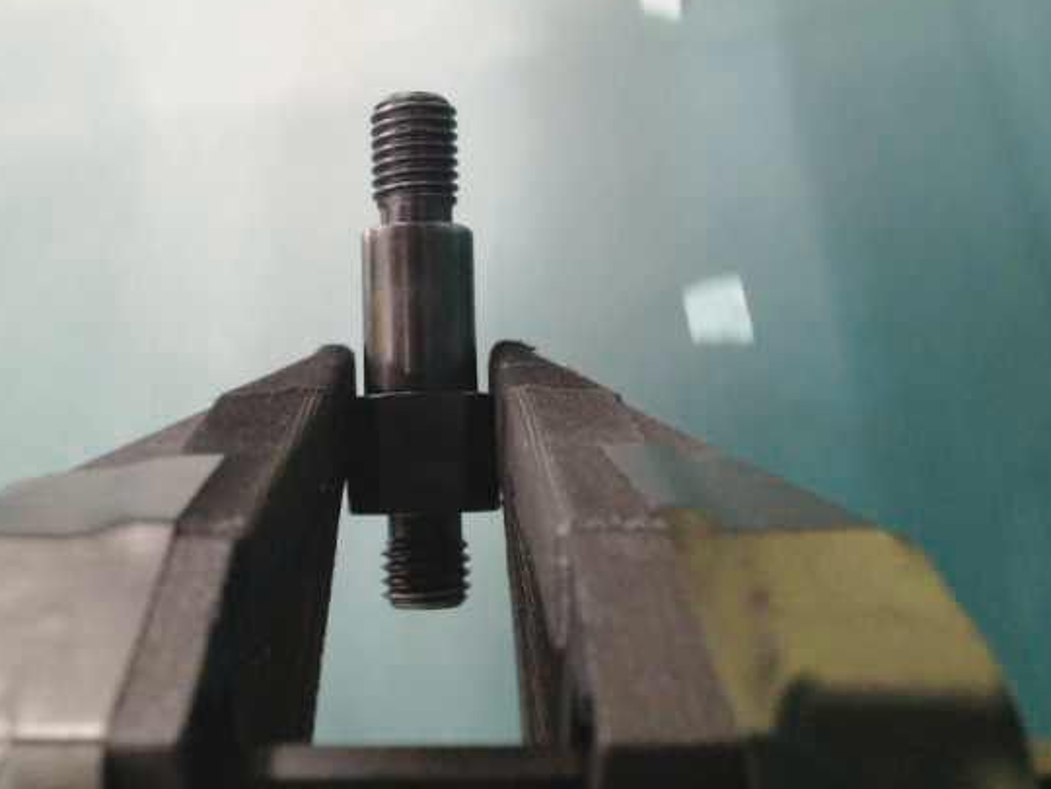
I need the width of the small white scrap located at <719, 320>.
-> 11 millimetres
distance camera the small white scrap located at <719, 320>
(1) 237 millimetres
(2) 167 millimetres
-> (1) 237 millimetres
